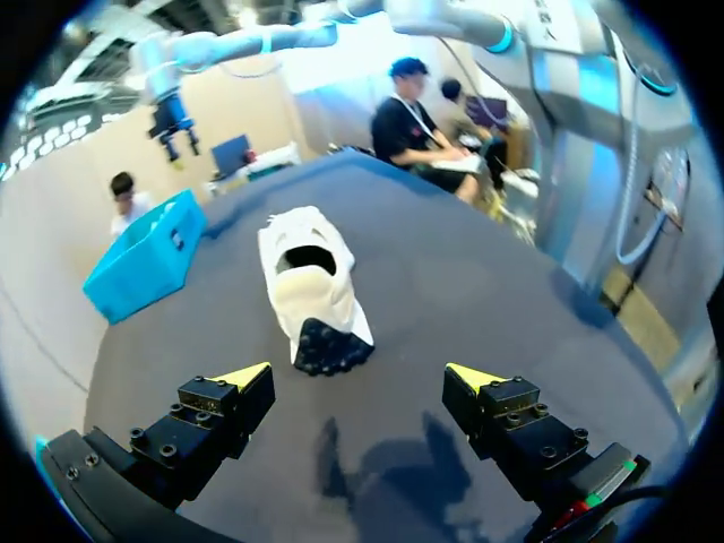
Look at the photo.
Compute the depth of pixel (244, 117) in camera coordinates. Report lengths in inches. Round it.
roughly 67 in
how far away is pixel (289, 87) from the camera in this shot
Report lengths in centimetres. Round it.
roughly 159 cm
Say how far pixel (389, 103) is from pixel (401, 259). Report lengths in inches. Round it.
roughly 48 in
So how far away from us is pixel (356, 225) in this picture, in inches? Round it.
roughly 18 in
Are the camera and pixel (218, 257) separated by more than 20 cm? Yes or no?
yes
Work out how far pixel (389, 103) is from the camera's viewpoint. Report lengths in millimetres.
roughly 1104 mm
